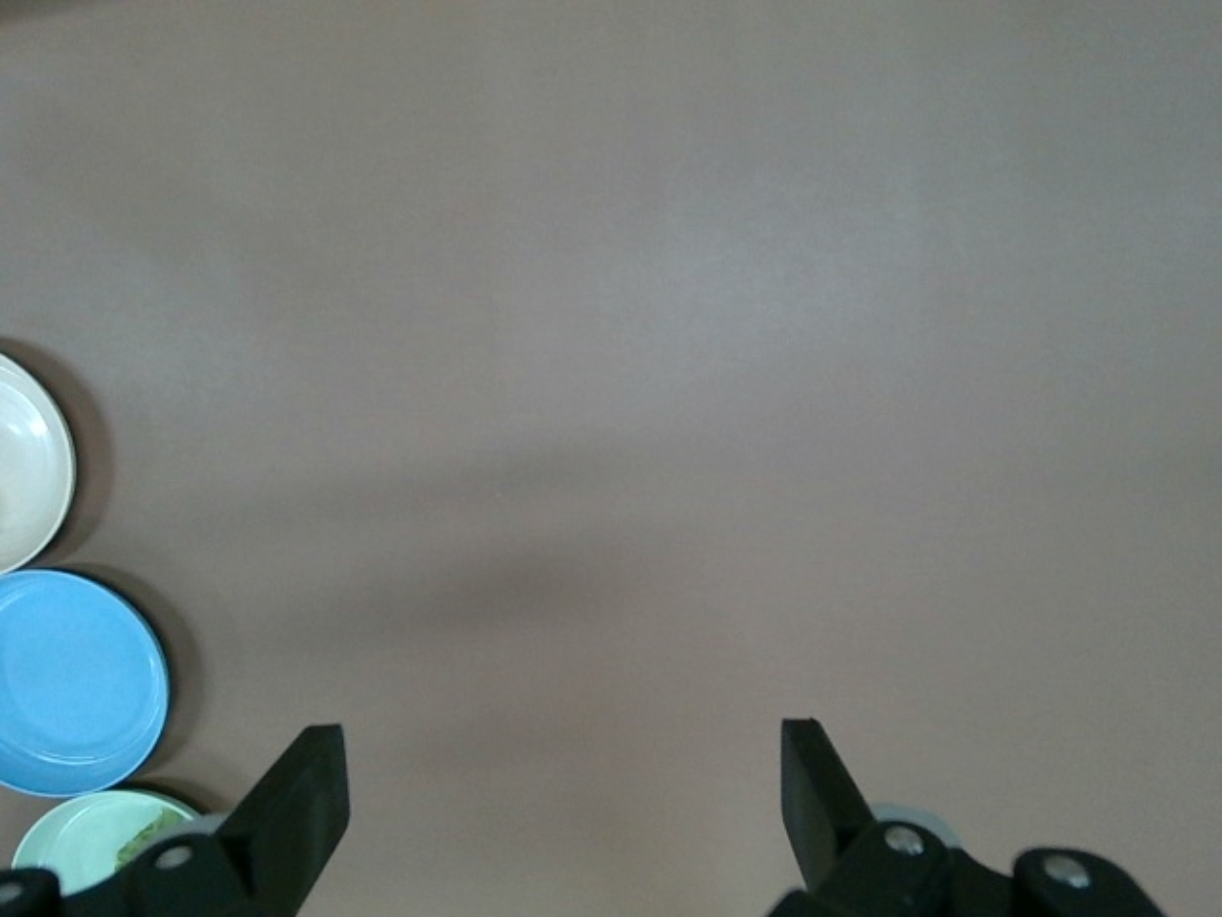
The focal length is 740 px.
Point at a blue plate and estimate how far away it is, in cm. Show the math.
Location: (83, 663)
Edges: (84, 579), (84, 791)
Apparent span = 791 - 579 = 212 px
Real span ~ 18.6 cm
Depth = focal length * real span / apparent span = 740 * 18.6 / 212 = 64.9 cm
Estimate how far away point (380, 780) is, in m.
0.648
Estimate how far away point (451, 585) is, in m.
0.623
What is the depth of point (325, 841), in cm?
13.8
